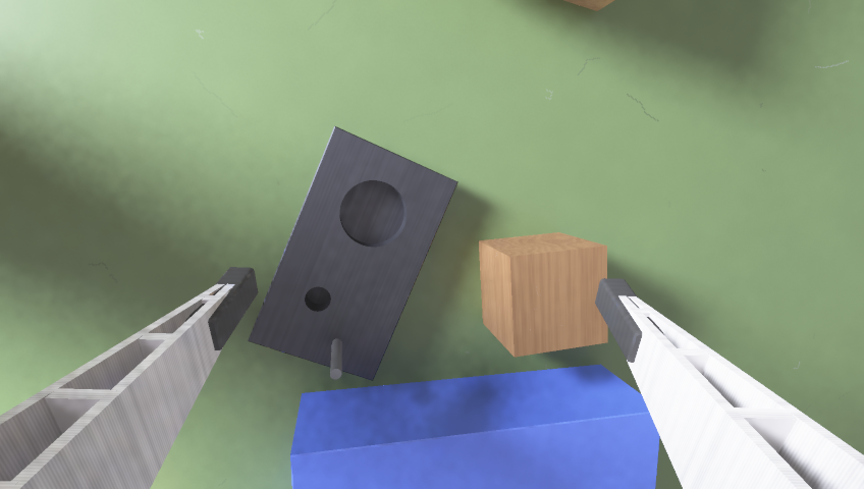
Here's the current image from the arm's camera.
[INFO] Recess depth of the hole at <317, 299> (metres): 0.011
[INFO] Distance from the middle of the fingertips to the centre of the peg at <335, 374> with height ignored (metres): 0.048
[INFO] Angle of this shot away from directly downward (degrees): 14
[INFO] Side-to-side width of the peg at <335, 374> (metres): 0.004
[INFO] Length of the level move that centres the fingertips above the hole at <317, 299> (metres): 0.041
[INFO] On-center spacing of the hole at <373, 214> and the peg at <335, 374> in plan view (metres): 0.058
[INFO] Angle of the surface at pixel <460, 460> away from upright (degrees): 90
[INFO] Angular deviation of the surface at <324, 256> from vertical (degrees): 90
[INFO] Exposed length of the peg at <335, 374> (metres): 0.030
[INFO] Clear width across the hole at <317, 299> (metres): 0.011
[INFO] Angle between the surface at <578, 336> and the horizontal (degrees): 0
